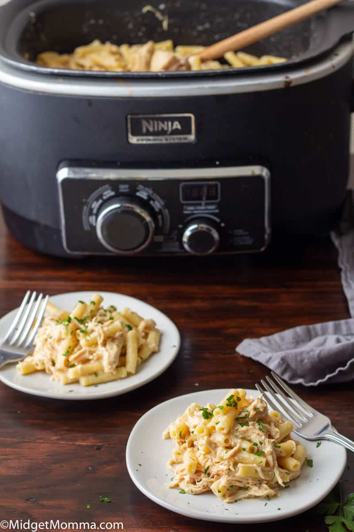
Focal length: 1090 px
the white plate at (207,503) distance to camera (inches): 33
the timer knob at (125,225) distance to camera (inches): 42
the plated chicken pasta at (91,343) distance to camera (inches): 38
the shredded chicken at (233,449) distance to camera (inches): 33
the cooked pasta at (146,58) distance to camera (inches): 47
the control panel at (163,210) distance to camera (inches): 43
